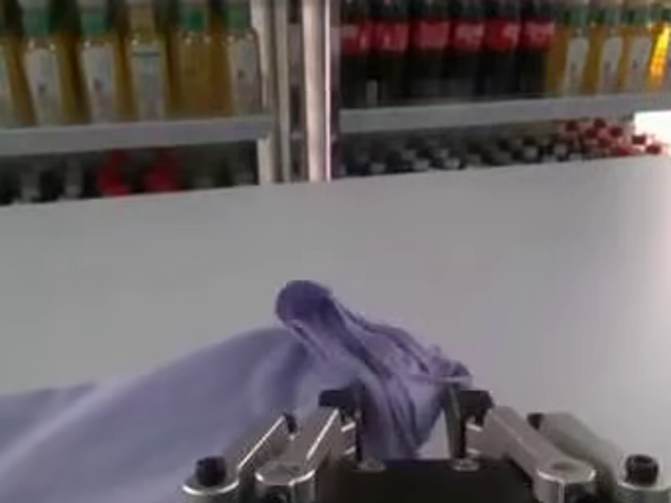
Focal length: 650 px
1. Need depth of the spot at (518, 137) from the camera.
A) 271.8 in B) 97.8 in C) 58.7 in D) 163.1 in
C) 58.7 in
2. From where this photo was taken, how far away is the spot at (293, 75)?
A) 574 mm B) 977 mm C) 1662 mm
B) 977 mm
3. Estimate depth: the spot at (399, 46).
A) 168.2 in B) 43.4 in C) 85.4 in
B) 43.4 in
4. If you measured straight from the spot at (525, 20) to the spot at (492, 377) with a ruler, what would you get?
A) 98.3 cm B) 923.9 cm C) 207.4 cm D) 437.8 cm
A) 98.3 cm
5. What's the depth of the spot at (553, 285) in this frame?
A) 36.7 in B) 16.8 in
B) 16.8 in
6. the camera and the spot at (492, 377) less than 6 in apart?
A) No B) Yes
A) No
